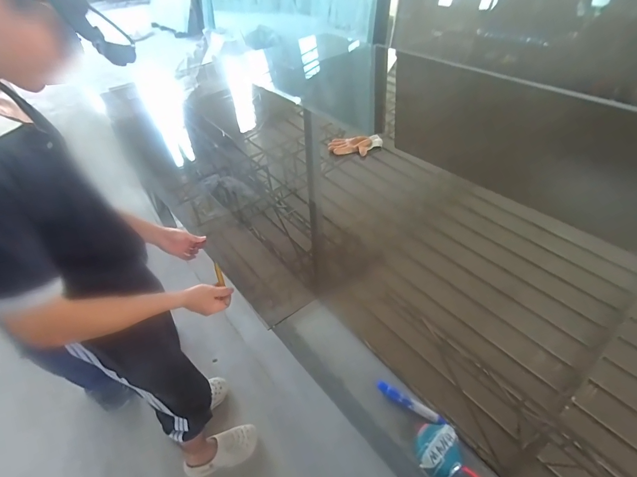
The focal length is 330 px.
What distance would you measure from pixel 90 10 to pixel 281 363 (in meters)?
1.415

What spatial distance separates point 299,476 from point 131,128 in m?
2.292

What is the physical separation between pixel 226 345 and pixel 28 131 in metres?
1.277

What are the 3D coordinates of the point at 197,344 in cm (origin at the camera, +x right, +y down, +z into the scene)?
(-57.6, 50.2, 157.8)

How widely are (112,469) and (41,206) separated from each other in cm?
115.9

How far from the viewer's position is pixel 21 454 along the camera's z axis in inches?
49.22

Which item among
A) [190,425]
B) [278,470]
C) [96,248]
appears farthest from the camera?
[278,470]

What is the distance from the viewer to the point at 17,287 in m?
0.503

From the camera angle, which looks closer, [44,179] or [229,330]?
[44,179]

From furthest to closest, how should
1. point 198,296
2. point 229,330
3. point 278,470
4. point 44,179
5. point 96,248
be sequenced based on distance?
point 229,330, point 278,470, point 198,296, point 96,248, point 44,179

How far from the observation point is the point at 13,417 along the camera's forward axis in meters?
1.289

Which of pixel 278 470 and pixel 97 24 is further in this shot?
pixel 278 470

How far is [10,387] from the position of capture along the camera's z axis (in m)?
1.311

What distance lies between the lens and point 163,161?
98.71 inches

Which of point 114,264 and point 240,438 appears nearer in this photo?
point 114,264

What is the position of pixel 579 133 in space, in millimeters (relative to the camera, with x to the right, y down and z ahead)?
(983, -397, 1253)

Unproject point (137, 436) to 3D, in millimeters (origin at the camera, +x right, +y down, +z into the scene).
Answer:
(-689, 755, 1269)

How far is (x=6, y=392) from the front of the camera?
1303 mm

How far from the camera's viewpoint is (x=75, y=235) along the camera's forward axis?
0.613 meters

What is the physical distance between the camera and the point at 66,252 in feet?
1.900

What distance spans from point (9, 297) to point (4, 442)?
1240 mm

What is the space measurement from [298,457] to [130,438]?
646 mm

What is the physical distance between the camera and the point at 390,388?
0.653 m
